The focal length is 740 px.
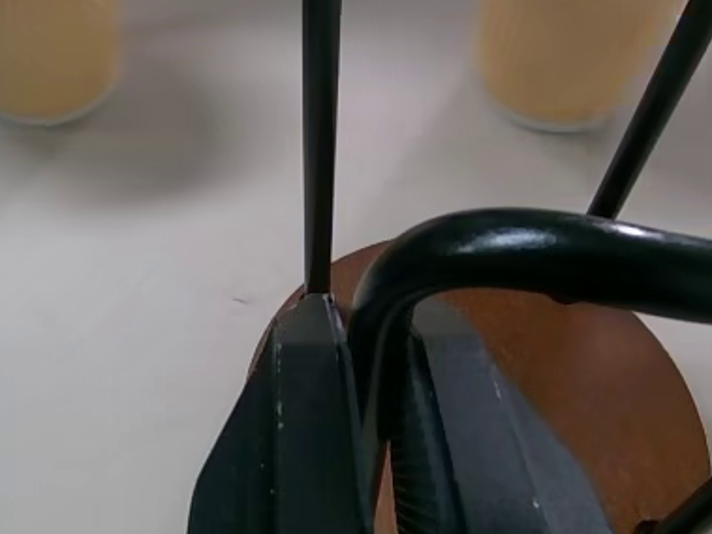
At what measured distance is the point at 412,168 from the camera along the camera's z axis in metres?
0.249

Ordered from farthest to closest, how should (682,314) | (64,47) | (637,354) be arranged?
(64,47)
(637,354)
(682,314)

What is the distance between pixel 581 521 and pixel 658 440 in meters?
0.120

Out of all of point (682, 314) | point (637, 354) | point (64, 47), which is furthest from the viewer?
point (64, 47)

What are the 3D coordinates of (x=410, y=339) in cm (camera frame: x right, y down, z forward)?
(0.6, 0.7, 7.9)

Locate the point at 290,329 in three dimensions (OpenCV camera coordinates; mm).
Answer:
(-7, 7, 80)

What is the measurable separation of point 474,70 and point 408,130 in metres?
0.038

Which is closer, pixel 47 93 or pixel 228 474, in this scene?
pixel 228 474

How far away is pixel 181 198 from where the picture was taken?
23.3 cm

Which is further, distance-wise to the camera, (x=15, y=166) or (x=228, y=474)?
(x=15, y=166)

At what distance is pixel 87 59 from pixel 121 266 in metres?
0.071

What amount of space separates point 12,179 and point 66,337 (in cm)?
6.3

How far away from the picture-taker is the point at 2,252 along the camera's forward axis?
0.220 m

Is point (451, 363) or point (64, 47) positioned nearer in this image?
point (451, 363)

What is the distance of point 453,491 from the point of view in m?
0.065

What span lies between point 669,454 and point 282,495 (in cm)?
13.5

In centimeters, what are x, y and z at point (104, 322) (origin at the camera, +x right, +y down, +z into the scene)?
(-7.3, 1.6, 21.0)

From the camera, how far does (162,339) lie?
209 millimetres

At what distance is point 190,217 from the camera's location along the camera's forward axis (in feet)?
0.753

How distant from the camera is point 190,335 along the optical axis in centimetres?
20.9

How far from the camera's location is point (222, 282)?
8.62 inches

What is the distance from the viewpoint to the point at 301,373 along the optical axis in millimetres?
73

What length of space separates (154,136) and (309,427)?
19.7 centimetres
